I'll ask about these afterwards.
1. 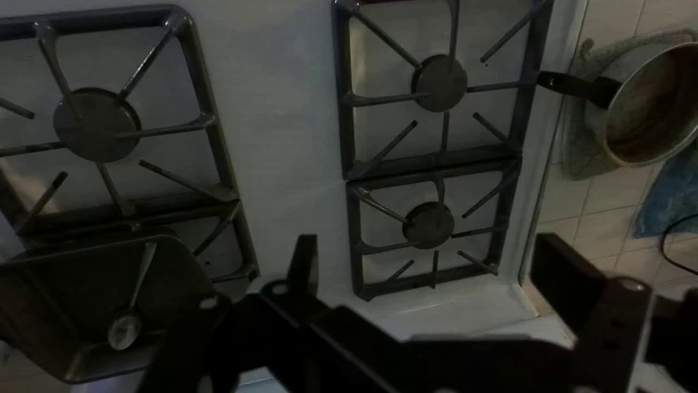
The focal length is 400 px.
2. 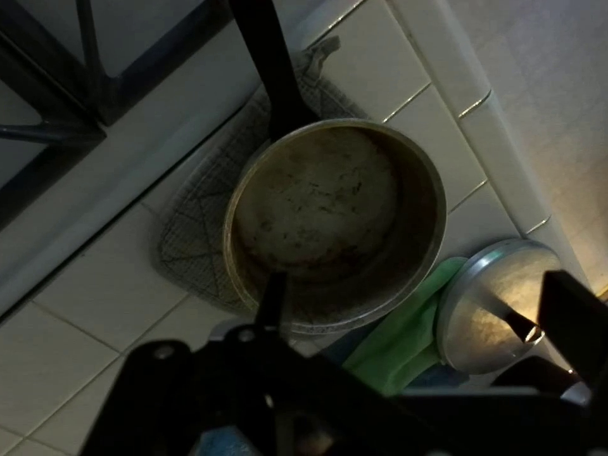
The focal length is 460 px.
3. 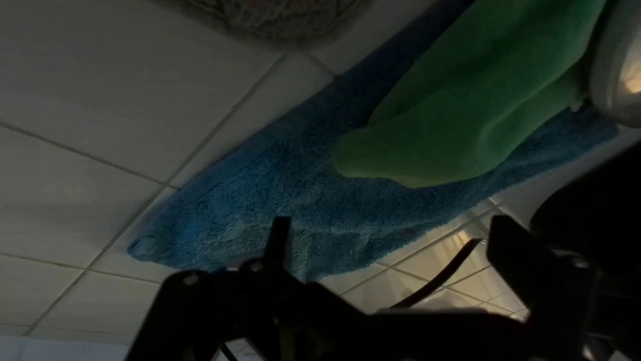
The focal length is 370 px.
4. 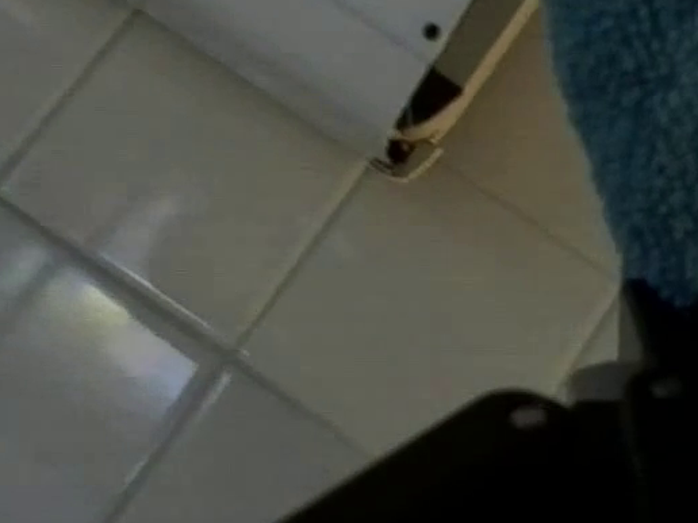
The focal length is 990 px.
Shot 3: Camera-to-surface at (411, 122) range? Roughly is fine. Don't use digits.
One hundred fifty-four millimetres

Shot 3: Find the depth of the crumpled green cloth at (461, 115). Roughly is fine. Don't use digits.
One hundred forty-six millimetres

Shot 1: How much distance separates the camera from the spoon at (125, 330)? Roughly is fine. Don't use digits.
Five hundred forty-seven millimetres

